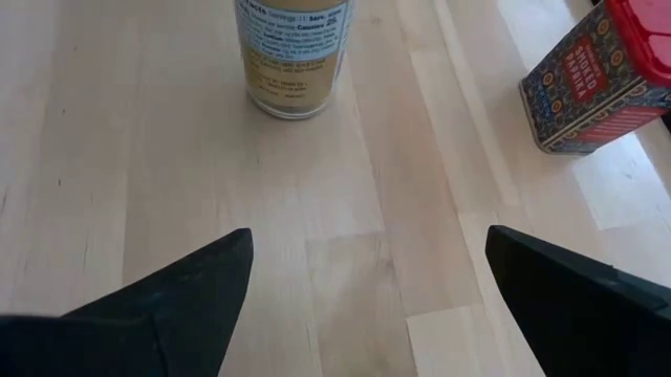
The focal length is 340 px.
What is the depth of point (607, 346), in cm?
6.5
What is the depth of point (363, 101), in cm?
23.0
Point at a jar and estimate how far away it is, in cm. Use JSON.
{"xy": [291, 52], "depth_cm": 16.5}
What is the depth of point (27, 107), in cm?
19.6
